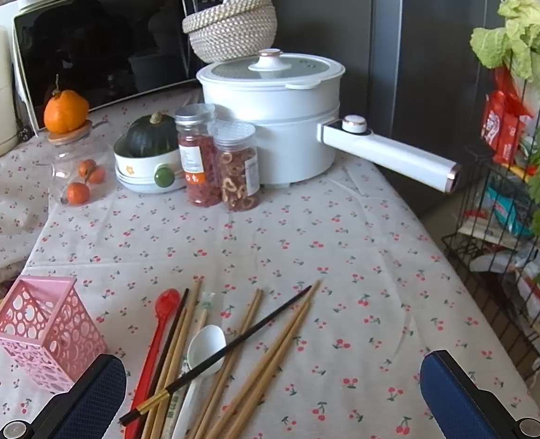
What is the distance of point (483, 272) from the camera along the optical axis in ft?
1.69

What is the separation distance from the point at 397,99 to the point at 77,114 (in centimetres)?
60.3

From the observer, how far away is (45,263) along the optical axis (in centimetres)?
43.3

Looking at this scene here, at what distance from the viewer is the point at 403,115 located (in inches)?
27.23

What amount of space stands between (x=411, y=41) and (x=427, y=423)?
0.67m

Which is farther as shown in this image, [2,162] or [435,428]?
[2,162]

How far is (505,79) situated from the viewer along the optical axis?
0.38m

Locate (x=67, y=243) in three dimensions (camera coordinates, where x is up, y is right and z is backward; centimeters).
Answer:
(-3.1, -31.2, -46.9)

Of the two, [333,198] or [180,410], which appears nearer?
[180,410]

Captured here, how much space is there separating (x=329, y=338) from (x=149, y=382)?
7.30 inches

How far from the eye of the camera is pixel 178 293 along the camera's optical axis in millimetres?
390

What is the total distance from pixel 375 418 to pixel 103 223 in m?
0.47

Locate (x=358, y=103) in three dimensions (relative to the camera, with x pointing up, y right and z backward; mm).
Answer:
(260, 195, -727)

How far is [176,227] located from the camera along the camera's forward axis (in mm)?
492

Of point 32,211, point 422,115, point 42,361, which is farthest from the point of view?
point 422,115

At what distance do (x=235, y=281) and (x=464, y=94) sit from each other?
846 mm

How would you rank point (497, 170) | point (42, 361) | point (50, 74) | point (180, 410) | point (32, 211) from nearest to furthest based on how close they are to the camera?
point (42, 361)
point (180, 410)
point (497, 170)
point (50, 74)
point (32, 211)

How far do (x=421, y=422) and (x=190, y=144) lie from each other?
439 millimetres

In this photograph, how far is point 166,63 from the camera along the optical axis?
0.67m

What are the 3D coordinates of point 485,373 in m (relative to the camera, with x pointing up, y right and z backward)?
(-0.148, 0.215, -0.271)

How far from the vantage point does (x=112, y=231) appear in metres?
0.49

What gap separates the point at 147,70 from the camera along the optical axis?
657 mm

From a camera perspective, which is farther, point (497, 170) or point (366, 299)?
point (497, 170)
